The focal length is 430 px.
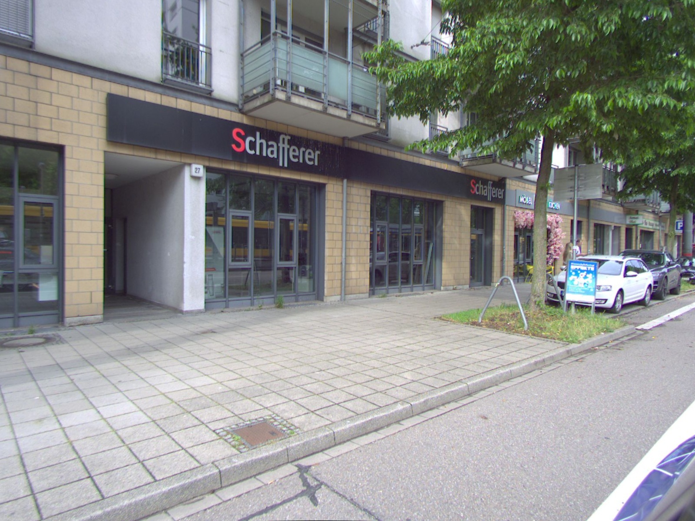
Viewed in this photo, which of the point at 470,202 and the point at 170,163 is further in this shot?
the point at 470,202

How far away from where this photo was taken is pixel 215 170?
922 cm

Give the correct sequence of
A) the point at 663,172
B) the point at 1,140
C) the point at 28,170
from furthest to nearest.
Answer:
the point at 663,172 → the point at 28,170 → the point at 1,140

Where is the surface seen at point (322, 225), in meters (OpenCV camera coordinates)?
(-0.66, -0.87, 11.28)

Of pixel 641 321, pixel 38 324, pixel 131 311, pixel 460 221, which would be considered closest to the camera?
pixel 38 324

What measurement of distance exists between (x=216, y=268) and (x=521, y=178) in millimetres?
13601

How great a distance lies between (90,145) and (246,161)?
305 cm

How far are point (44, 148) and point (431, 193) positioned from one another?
10.6 meters

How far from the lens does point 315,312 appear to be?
9243mm

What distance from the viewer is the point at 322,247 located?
444 inches

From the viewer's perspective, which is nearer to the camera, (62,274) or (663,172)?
(62,274)

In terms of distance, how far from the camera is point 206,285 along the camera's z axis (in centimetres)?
1045

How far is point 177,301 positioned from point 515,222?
558 inches

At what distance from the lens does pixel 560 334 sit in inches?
312

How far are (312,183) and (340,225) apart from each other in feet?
4.18

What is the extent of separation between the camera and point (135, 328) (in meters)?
7.01

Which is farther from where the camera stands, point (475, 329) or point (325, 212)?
point (325, 212)

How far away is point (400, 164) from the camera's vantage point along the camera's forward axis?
41.3 feet

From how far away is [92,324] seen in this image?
7.23 metres

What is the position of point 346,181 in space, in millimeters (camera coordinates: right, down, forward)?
(-35, -1987, 11273)

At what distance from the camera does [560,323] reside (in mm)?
8429

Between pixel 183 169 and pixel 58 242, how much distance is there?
8.55 feet

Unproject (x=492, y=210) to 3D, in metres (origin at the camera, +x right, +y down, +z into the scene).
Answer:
(5.65, -1.88, 17.27)
